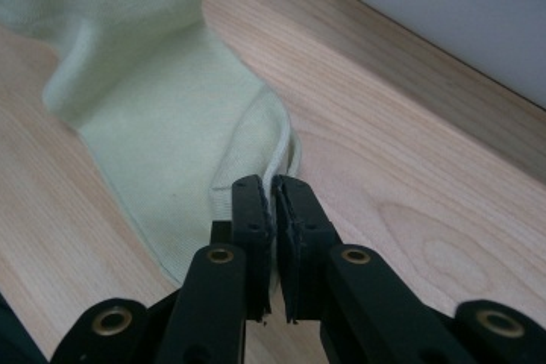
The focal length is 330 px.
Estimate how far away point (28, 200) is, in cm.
14.8
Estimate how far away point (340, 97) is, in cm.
14.0
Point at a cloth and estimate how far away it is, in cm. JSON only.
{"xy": [178, 119], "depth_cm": 13.1}
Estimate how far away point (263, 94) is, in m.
0.128
